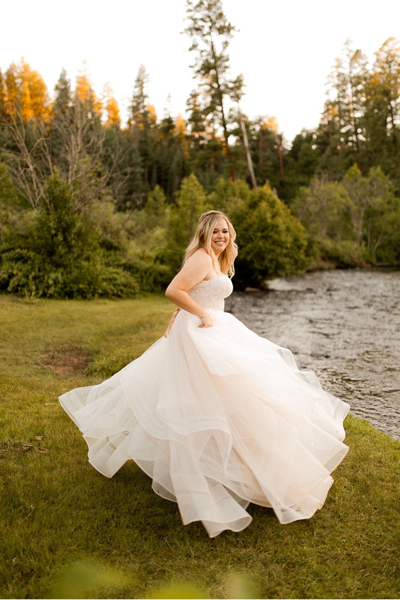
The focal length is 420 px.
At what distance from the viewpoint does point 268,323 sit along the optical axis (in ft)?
42.7

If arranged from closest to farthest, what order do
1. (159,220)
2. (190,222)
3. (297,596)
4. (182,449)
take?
1. (297,596)
2. (182,449)
3. (190,222)
4. (159,220)

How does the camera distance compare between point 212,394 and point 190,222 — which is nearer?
point 212,394

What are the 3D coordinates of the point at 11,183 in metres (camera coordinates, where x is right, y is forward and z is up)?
(-7.21, 16.02, 4.47)

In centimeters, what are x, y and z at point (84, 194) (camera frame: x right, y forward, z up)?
(-456, 1655, 418)

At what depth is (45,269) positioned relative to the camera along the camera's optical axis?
14.6 metres

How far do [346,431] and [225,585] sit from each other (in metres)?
2.86

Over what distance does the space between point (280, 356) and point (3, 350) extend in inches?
233

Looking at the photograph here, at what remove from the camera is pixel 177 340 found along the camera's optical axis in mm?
3832

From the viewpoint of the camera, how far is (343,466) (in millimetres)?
4223

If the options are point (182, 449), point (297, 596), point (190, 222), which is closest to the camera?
point (297, 596)

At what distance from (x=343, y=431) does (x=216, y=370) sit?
4.23 ft

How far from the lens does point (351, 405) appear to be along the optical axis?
20.3 ft

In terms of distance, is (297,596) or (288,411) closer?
(297,596)

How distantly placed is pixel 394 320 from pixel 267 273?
10.3 metres

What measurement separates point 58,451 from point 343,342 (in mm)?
7800

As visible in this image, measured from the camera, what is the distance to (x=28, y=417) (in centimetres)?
505

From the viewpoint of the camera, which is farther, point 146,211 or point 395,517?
point 146,211

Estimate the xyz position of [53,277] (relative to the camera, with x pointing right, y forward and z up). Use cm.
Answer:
(-500, 1424, 75)

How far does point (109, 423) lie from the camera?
384 centimetres

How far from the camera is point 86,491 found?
145 inches

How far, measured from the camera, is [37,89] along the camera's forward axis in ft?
156

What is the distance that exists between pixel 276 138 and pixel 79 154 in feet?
145
